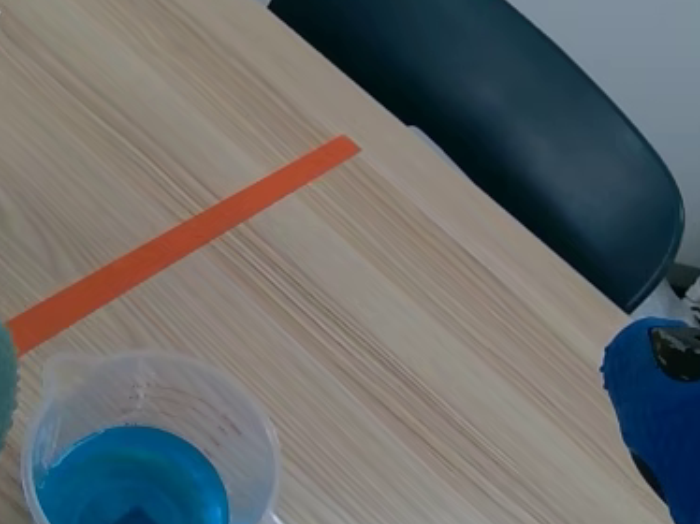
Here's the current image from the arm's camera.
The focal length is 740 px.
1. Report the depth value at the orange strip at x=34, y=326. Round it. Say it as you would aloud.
thirty-seven centimetres
